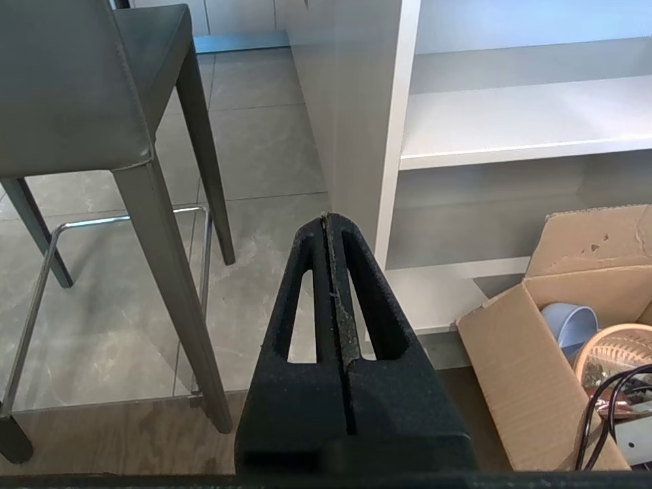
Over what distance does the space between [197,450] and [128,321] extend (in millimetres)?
360

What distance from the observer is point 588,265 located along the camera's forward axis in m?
0.76

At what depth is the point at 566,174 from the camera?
1092 mm

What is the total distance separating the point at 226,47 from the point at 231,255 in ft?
5.18

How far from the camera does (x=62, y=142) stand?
0.39 meters

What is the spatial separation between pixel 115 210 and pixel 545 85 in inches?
44.89

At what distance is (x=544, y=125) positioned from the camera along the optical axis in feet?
2.04

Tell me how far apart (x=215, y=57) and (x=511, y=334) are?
2029mm

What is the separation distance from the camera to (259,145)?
5.113ft

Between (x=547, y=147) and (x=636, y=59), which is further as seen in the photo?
(x=636, y=59)

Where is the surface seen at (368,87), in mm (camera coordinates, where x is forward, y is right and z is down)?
(607, 57, -215)

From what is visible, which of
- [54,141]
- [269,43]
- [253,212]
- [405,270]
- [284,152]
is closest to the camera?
[54,141]

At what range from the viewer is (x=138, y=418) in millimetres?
804

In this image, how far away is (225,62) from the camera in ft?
7.03

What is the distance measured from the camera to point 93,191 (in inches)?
53.13

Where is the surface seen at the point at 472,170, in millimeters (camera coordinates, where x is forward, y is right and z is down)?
(1068, 343, -175)

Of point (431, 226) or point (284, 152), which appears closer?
point (431, 226)

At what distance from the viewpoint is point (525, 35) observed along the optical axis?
0.85 meters

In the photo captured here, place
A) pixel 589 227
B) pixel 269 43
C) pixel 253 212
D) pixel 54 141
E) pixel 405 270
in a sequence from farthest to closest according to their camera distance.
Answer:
pixel 269 43 > pixel 253 212 > pixel 405 270 > pixel 589 227 > pixel 54 141

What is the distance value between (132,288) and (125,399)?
1.004ft

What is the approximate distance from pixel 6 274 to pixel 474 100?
3.825 ft

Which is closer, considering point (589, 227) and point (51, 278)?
point (589, 227)

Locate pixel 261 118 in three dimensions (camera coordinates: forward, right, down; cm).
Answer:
(170.7, -25.8, -49.5)
